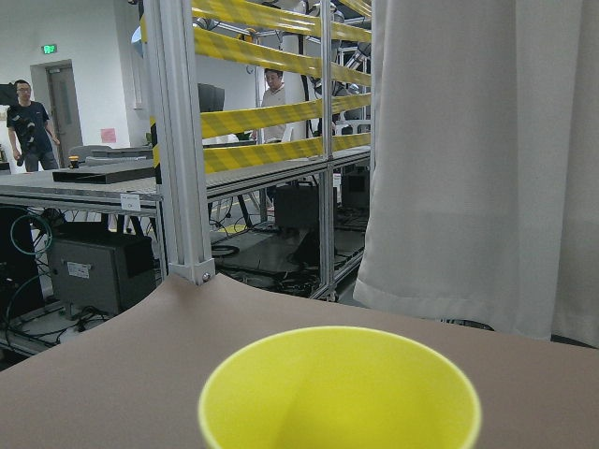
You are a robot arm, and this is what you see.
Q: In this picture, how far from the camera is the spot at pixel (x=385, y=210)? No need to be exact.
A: 0.94 m.
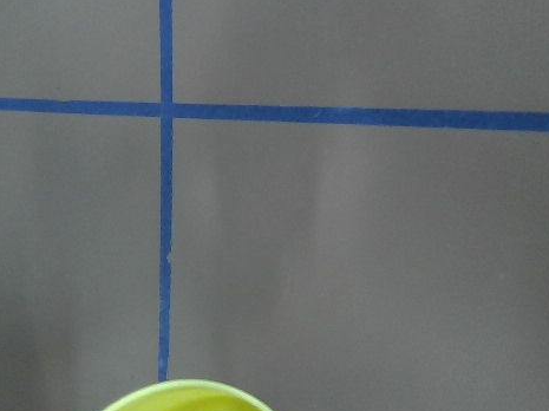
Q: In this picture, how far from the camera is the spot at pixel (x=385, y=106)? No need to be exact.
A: 0.34 m.
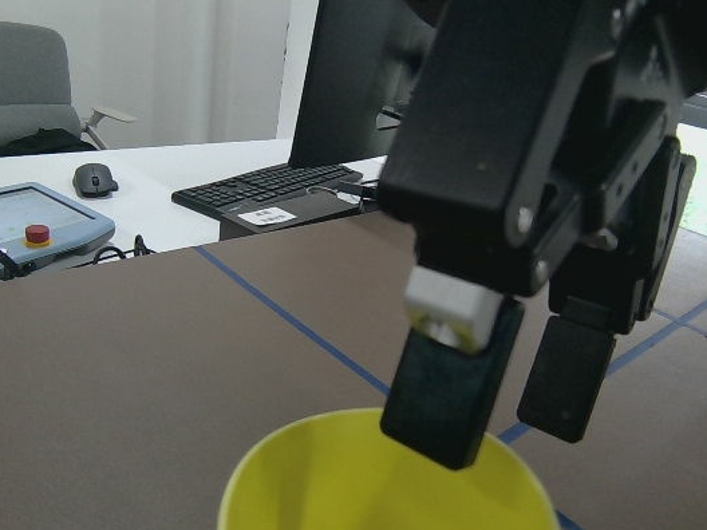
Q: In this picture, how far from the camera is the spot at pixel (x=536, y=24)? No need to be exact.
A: 0.11 m.
